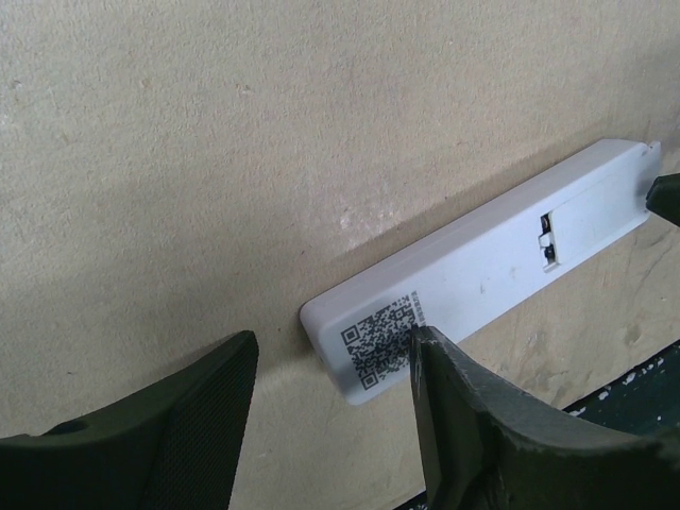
In this picture, how far from the camera is the black QR code at (x=376, y=337)?
Somewhere near 14.6 centimeters.

The black QR code at (x=376, y=337): left or right of the hand?
Right, I think.

